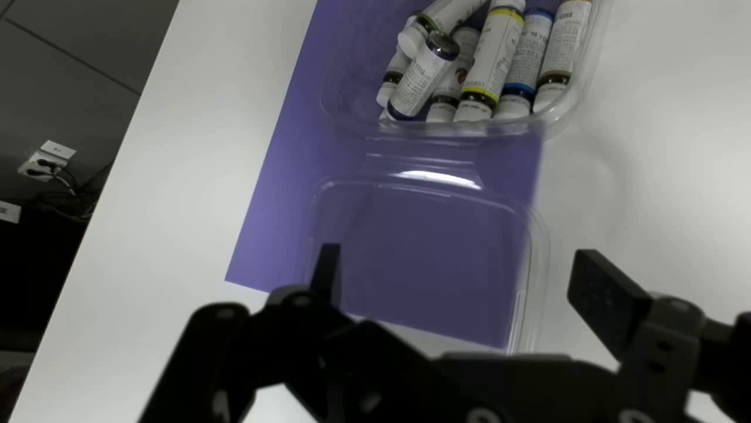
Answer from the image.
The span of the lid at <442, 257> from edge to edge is 11.5 centimetres.
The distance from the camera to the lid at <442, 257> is 28.9 centimetres.
